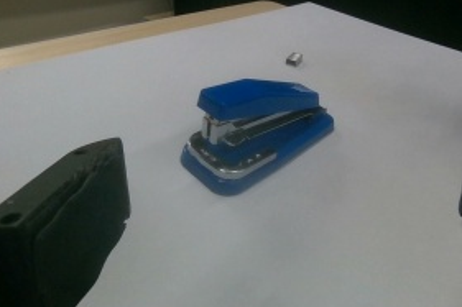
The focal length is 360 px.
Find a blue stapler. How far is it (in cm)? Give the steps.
Pixel: (267, 120)
Opposite edges: (184, 166), (303, 87)
Size in the image = sqrt((303 - 184)^2 + (166 - 87)^2) = 143 px
Physical size ≈ 11.0 cm
Depth = focal length * physical size / size in the image = 360 * 11.0 / 143 = 27.7 cm
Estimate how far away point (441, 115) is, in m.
0.37
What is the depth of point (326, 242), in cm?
21.6
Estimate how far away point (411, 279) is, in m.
0.20
